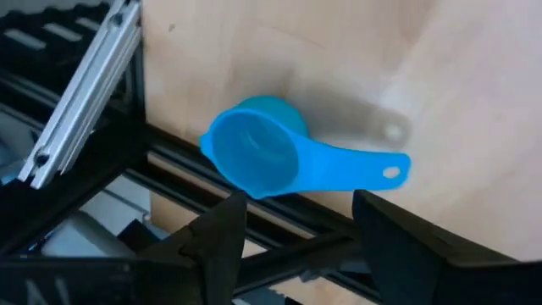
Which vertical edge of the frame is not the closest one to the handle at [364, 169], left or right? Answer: Left.
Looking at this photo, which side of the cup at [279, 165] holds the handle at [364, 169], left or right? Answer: Right.
